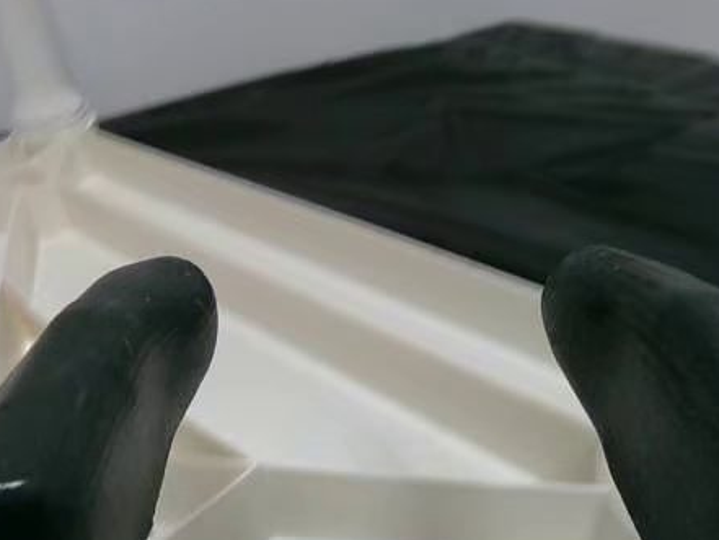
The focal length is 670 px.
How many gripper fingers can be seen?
There are two gripper fingers in view.
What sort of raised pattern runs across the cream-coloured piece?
straight raised ridges
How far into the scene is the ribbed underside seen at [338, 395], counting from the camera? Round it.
Approx. 24 centimeters
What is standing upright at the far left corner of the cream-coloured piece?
a white tube
